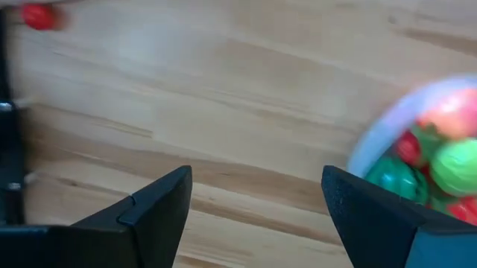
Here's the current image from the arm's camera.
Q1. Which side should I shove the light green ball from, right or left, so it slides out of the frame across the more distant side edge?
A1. right

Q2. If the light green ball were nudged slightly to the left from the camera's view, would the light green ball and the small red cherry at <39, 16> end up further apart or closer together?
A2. closer together

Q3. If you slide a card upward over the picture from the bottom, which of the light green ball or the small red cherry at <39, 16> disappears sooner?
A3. the light green ball

